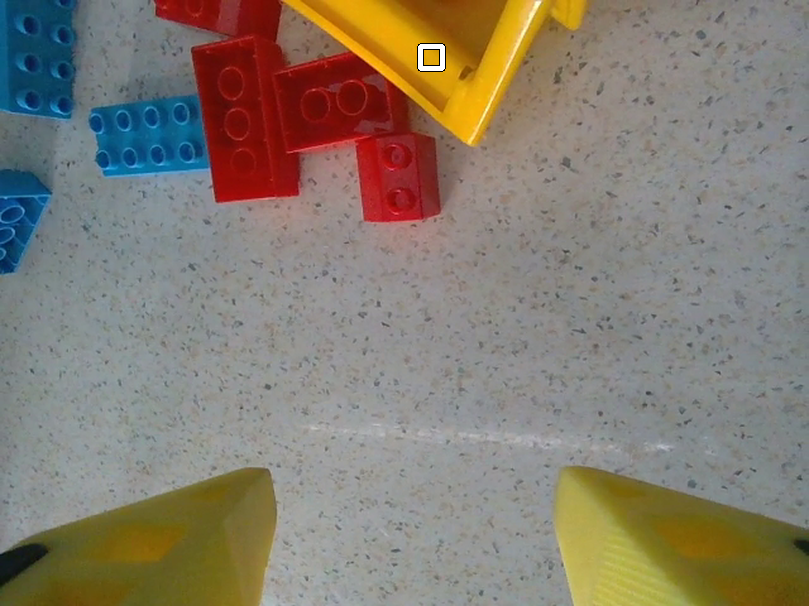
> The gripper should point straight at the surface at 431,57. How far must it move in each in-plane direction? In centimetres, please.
0.6 centimeters right, then 7.5 centimeters up
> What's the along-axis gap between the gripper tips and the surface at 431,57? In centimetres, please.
~10.9 centimeters
